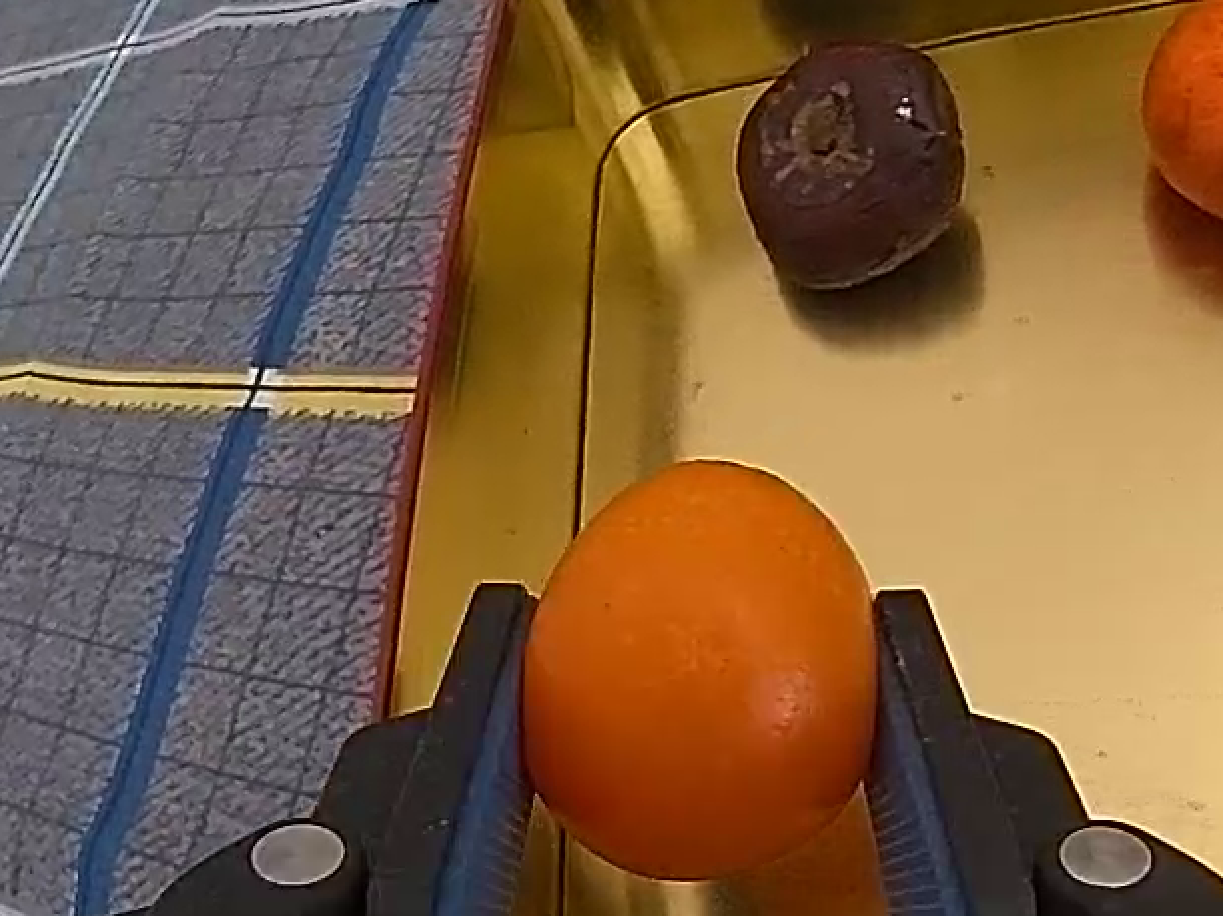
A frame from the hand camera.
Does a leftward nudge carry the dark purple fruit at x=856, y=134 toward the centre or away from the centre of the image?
toward the centre
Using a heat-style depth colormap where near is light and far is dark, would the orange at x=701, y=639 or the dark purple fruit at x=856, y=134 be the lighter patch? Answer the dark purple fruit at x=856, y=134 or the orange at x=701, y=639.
the orange
